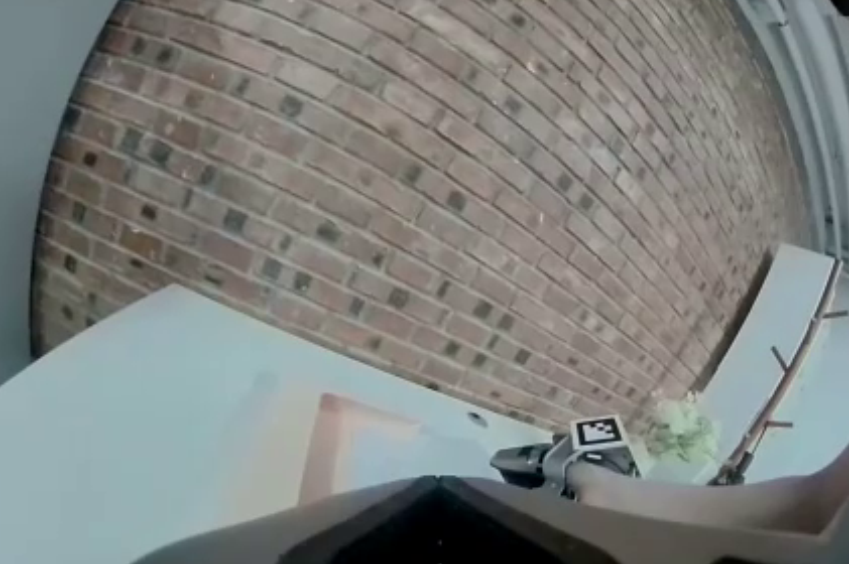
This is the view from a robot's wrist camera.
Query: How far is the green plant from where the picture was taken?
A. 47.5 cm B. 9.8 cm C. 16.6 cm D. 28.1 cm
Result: A
